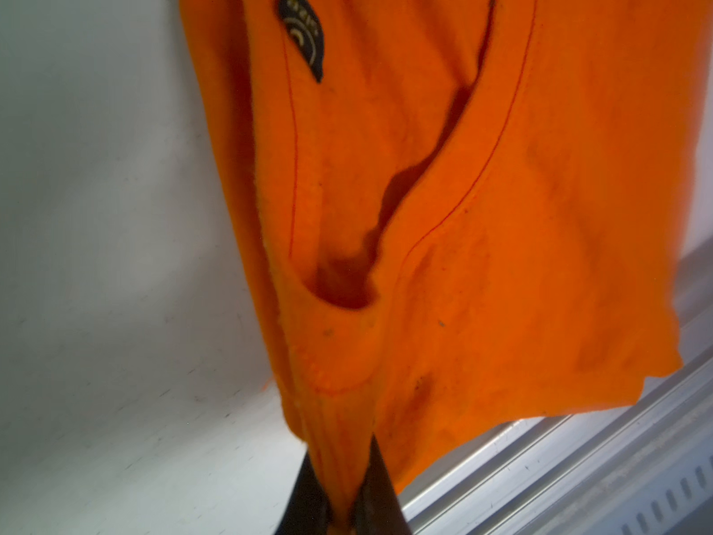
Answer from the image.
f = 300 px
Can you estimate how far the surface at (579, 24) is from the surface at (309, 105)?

Approximately 11 cm

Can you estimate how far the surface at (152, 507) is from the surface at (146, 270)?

Approximately 10 cm

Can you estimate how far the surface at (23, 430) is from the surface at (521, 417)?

Approximately 21 cm

